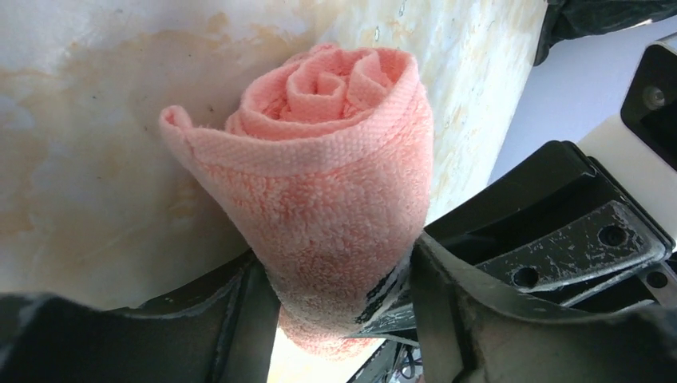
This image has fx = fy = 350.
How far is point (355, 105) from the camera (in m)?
0.086
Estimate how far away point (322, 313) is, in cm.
11.4
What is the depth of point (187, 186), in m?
0.101
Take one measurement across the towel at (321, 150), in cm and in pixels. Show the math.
Real size ≈ 8.2 cm
Edges: (271, 71), (404, 283)
Apparent size = √((404 − 271)² + (283 − 71)²) = 250 px
